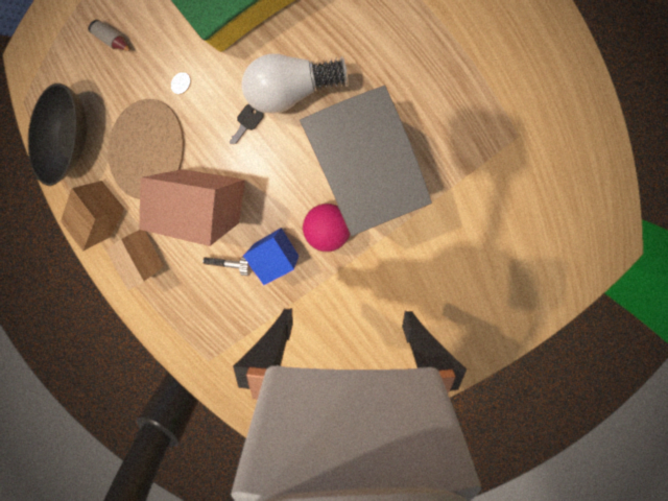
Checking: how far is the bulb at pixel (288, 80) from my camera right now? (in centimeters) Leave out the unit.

16.9

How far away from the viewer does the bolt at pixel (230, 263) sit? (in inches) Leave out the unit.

9.8

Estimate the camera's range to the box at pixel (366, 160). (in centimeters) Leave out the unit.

15.8

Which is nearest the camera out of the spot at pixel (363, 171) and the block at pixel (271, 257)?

spot at pixel (363, 171)

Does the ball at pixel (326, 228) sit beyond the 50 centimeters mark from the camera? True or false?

false

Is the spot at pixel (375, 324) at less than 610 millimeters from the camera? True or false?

true

